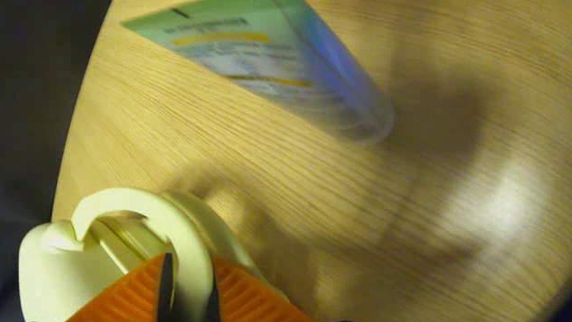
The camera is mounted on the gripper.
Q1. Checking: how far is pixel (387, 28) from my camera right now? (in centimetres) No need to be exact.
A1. 18

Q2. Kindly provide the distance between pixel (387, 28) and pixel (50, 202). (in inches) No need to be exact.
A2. 30

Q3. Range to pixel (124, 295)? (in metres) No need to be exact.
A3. 0.09

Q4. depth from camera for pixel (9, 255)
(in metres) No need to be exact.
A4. 0.46

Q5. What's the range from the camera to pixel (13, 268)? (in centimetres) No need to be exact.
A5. 47

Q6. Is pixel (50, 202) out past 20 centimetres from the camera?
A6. yes

